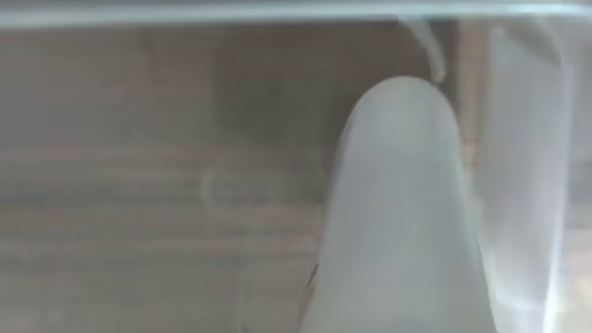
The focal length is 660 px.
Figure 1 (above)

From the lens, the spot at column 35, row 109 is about 185 mm away.
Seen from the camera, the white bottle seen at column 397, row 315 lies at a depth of 87 mm.
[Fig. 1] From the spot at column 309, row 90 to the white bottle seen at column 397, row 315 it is 104 mm.
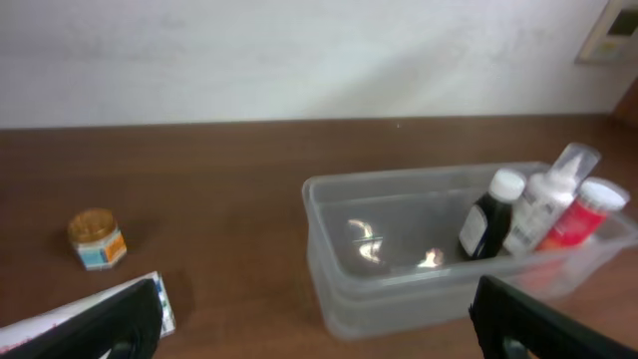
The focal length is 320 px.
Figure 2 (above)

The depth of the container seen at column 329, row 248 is 256 mm.
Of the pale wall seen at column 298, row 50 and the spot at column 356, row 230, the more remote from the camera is the pale wall seen at column 298, row 50.
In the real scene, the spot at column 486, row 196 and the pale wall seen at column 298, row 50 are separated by 392 mm, point to point.
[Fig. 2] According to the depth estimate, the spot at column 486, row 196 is 356 mm from the camera.
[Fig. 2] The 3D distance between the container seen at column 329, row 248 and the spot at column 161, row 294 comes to 156 mm.
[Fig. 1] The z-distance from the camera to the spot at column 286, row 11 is 174 mm.
